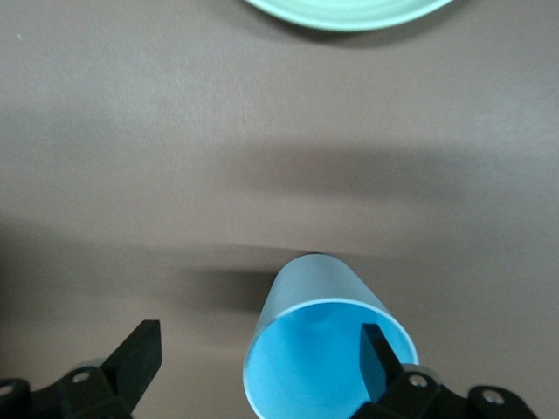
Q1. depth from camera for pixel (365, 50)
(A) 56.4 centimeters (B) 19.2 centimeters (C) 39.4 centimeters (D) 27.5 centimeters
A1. (B)

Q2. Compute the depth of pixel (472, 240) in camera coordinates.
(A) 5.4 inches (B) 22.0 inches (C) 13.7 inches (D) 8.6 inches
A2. (D)

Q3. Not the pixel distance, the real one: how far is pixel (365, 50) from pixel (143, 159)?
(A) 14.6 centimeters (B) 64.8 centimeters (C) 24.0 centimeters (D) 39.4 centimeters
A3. (A)

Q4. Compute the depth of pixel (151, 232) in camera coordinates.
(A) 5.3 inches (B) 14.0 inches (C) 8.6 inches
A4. (C)

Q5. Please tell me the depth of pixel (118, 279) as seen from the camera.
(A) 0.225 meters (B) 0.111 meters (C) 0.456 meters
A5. (A)

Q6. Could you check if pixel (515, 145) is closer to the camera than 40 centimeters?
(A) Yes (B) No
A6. (A)

